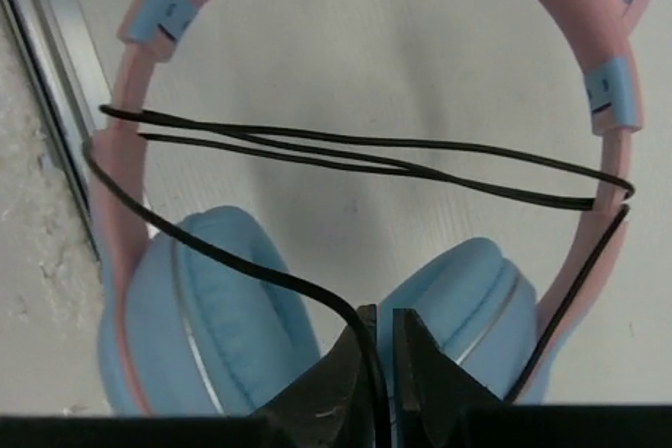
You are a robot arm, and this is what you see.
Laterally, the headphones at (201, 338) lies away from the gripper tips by 0.050 m to the left.
